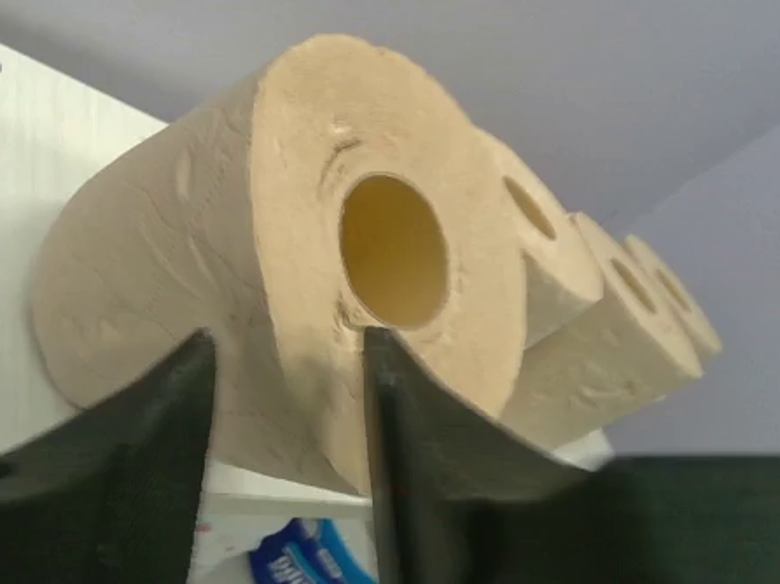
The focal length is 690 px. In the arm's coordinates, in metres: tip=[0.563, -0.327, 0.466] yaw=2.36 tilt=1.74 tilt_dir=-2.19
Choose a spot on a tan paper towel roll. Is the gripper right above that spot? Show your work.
Tan paper towel roll: at (322, 203)
Going straight down, the gripper lands at: (289, 342)
Gap right in the image ≈ -0.012 m, after correcting for the viewing angle (in raw pixels, the point is right of the landing spot)
Gap up in the image ≈ 0.016 m
Image right, in the arm's axes = (cos(yaw), sin(yaw)) = (cos(2.36), sin(2.36)) = (-0.710, 0.704)
Image up, in the arm's axes = (-sin(yaw), cos(yaw)) = (-0.704, -0.710)
Move = gap right · image right + gap up · image up = -0.012 · (-0.710, 0.704) + 0.016 · (-0.704, -0.710) = (-0.003, -0.020) m
Target = tip + move = (0.563, -0.327) + (-0.003, -0.020) = (0.560, -0.347) m
Distance to move = √((-0.003)² + (-0.020)²) = 0.02022 m
Lined up (within 0.02 m)? 0.02022 ≥ 0.02, so no
